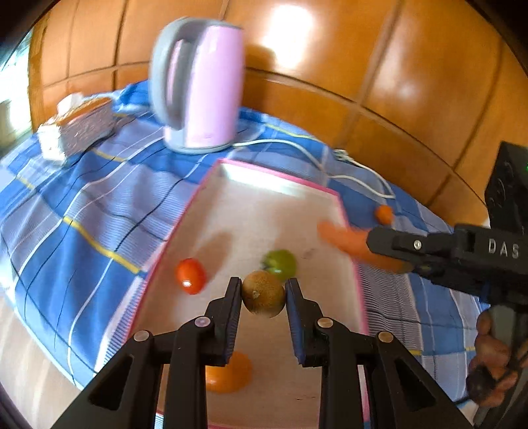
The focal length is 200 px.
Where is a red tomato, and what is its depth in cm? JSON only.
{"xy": [189, 276], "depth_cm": 14.9}
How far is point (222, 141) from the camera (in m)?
0.33
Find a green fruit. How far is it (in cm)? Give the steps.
Pixel: (280, 262)
Opposite edges: (266, 253), (295, 274)
Size in the image = √((295 - 266)² + (274 - 253)²) = 36 px
True size ≈ 3.4 cm
Distance from the camera = focal length · true size / size in the image = 200 · 3.4 / 36 = 18.9 cm
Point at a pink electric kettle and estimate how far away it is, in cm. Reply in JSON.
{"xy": [201, 85], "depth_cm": 23.6}
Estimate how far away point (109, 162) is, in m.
0.27
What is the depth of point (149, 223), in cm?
20.0
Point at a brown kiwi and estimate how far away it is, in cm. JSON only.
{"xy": [262, 293], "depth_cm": 10.3}
